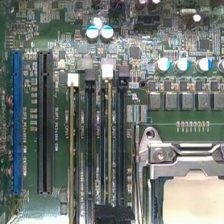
[request] depth from camera for the spot at [51, 176]
Answer in a sentence.
[reply] The spot at [51, 176] appears at a camera distance of 20.5 cm.
[request] How far from the processor socket located at [197, 208] is the spot at [51, 176]? Answer in a sentence.
[reply] The actual distance between the spot at [51, 176] and the processor socket located at [197, 208] is close to 9.5 cm.
[request] distance camera the processor socket located at [197, 208]
Answer in a sentence.
[reply] The picture puts the processor socket located at [197, 208] at a depth of 20.7 cm.
[request] If I drew a straight line from the spot at [187, 145] to the spot at [170, 161], how long would it be? Answer in a sentence.
[reply] The distance separating the spot at [187, 145] and the spot at [170, 161] is roughly 1.5 cm.
[request] Can you tell how far the spot at [90, 138] is from the camera? Answer in a sentence.
[reply] The spot at [90, 138] has a depth from the camera of 20.7 cm.
[request] From this vantage point, how far off is the spot at [187, 145]? Answer in a sentence.
[reply] The camera sees the spot at [187, 145] at a depth of 20.9 cm.
